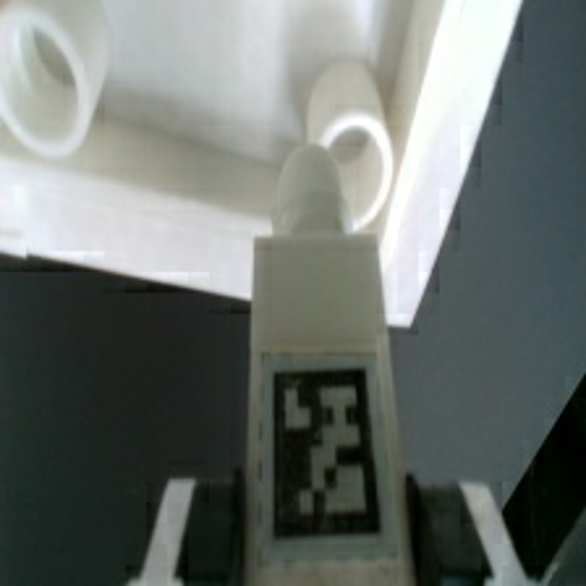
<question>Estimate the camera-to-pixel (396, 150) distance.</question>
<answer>Depth: 172 millimetres.</answer>
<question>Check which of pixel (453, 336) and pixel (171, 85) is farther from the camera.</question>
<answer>Probably pixel (453, 336).</answer>
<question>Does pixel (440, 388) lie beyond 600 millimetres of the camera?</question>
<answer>no</answer>
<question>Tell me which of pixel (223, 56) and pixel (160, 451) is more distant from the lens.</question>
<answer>Pixel (160, 451) is the more distant one.</answer>
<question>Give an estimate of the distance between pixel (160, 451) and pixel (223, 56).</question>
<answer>Estimated: 164 millimetres.</answer>
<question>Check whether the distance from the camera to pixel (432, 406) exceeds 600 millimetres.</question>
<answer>no</answer>
